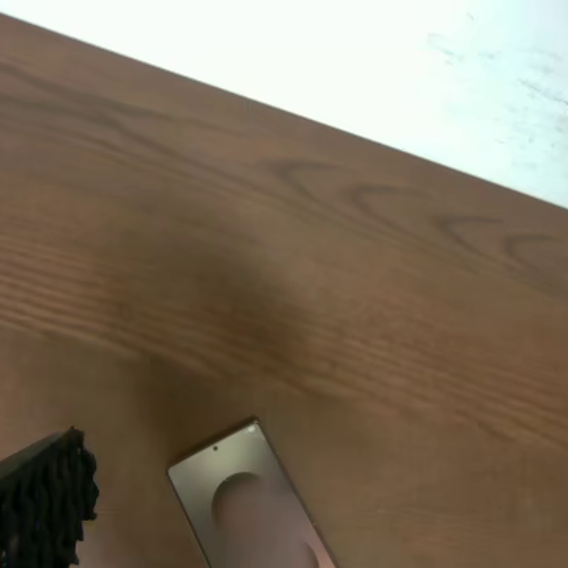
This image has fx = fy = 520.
depth of the phone at (251, 523) 372 mm
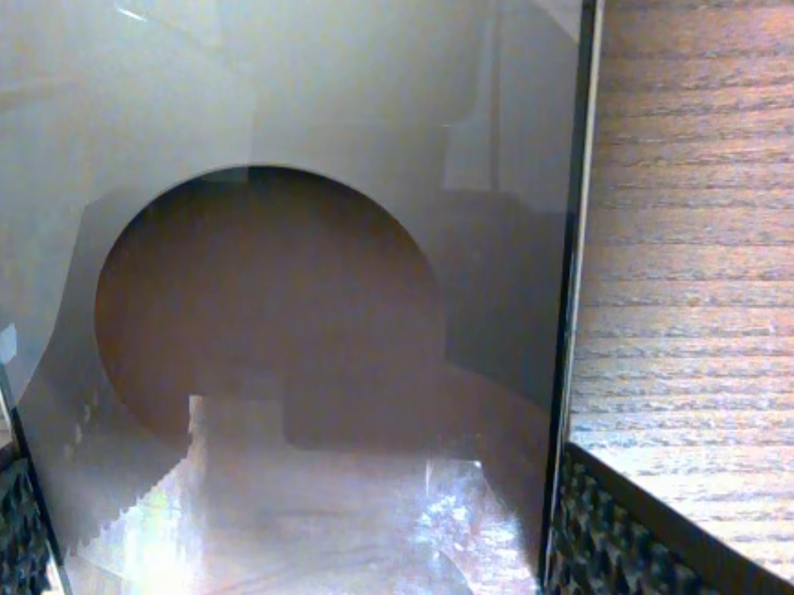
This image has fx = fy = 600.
depth of the phone at (254, 123) 74 mm
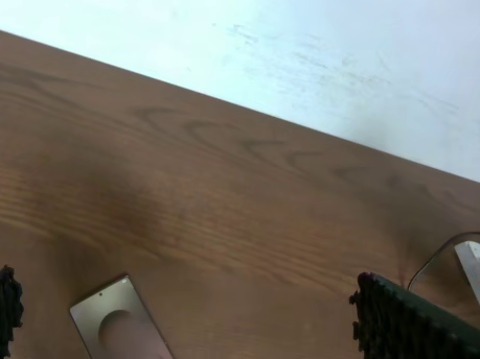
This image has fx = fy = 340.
depth of the phone at (120, 334) 377 mm
